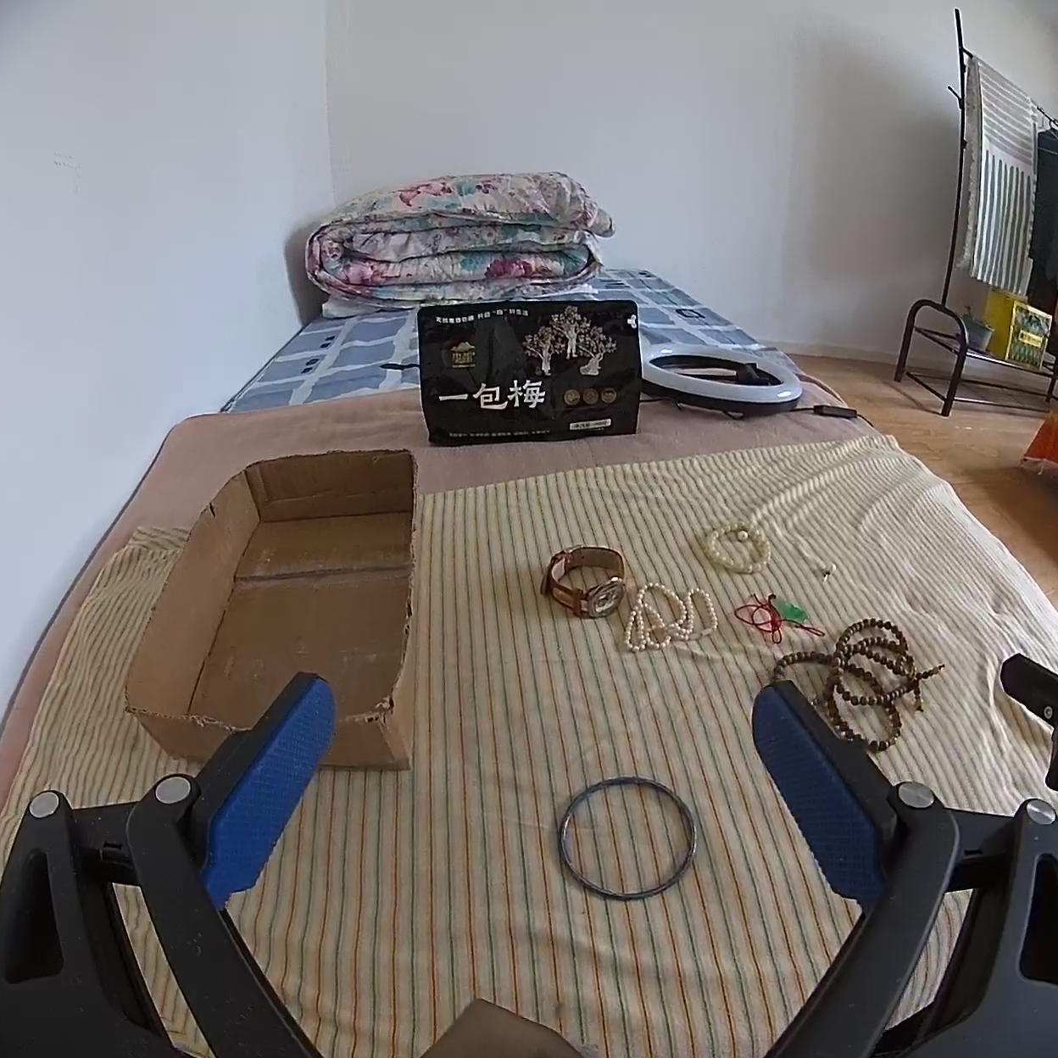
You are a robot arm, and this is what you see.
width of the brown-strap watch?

Probably around 5.7 cm.

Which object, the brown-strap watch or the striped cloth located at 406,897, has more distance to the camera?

The brown-strap watch is more distant.

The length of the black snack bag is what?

Approximately 23.6 cm.

